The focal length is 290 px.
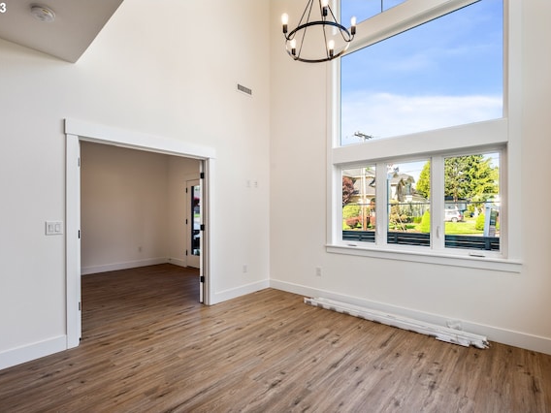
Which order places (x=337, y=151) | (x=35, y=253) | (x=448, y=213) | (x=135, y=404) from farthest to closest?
(x=337, y=151)
(x=448, y=213)
(x=35, y=253)
(x=135, y=404)

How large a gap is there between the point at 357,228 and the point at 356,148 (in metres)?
1.23

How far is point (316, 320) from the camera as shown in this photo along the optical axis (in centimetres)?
380

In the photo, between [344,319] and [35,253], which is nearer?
[35,253]

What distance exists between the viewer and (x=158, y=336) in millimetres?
3269

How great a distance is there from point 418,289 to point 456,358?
977mm

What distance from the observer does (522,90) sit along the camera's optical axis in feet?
10.2

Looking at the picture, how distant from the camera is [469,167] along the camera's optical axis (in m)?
3.55

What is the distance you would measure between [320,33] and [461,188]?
330 cm

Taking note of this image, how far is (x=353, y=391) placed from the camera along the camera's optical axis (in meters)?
2.33

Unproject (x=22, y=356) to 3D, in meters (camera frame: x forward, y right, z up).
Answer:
(2.68, -2.39, -1.42)

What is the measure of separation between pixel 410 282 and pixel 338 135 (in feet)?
8.05

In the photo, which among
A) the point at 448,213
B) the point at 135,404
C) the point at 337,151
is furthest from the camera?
the point at 337,151

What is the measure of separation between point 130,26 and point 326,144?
3.11m

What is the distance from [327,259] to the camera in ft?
15.2

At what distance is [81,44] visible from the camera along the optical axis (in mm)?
2667

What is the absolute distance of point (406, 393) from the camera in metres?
2.31

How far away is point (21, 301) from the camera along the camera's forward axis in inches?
106

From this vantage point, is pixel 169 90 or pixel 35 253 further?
pixel 169 90

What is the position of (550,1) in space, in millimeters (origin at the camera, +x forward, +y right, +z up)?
(2981, 2841, 2120)

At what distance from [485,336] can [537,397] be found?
0.99m

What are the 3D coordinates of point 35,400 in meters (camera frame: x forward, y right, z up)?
(2.16, -1.83, -1.48)

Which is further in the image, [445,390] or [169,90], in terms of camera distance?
[169,90]
